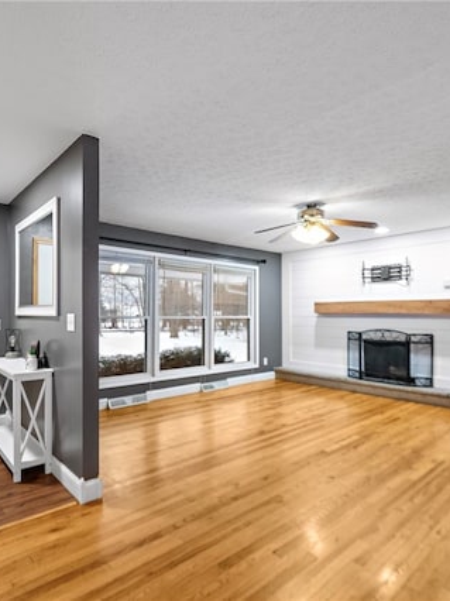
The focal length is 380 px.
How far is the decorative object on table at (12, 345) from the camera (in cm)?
375.2
